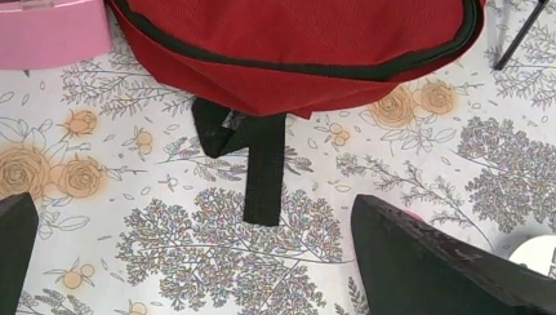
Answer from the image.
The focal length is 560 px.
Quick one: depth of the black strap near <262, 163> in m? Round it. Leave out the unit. 0.40
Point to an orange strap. not in view
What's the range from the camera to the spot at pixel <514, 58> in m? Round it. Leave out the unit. 0.49
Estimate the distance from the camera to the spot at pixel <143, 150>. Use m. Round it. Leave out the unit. 0.38
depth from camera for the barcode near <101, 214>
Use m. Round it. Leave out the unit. not in the image
